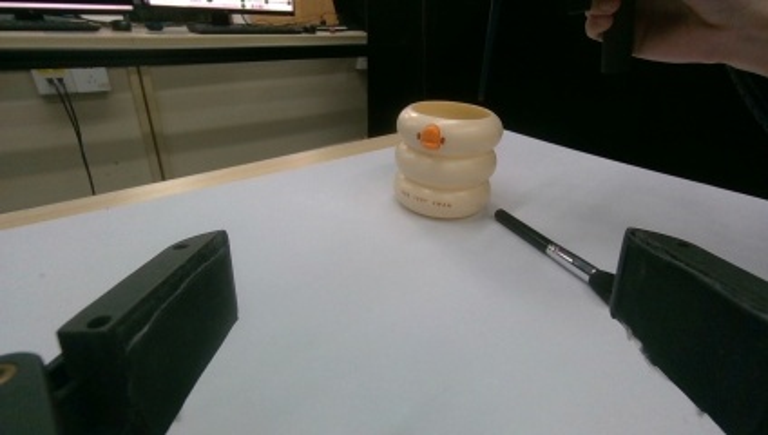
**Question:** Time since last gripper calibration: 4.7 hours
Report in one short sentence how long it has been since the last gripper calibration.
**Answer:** It has been 4.7 hours since the last gripper calibration.

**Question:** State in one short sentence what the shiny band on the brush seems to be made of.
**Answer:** The shiny band on the brush seems to be made of metal.

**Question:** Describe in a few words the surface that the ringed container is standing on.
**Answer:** a white tabletop

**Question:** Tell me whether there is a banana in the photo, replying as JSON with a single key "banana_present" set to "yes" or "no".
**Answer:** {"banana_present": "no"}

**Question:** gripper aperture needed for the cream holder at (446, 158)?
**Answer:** 9.6 centimeters

